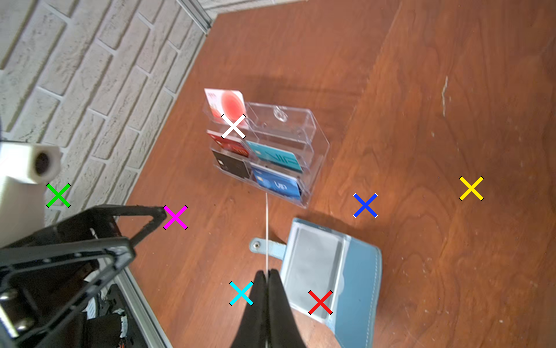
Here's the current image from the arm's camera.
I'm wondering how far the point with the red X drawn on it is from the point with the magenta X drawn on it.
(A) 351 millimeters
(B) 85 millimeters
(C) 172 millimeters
(A)

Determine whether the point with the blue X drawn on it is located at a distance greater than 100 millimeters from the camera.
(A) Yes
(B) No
(A)

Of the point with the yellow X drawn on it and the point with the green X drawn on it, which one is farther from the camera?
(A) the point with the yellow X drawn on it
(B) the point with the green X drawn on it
(B)

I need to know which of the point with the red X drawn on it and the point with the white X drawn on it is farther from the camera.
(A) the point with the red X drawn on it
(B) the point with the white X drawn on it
(B)

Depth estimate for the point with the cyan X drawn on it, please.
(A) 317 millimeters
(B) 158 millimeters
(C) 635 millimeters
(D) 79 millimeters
(A)

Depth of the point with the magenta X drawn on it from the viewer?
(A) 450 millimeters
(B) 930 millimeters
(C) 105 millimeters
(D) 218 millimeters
(A)

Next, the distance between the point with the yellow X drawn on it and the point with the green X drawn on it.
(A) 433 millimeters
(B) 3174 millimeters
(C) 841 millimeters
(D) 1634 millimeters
(C)

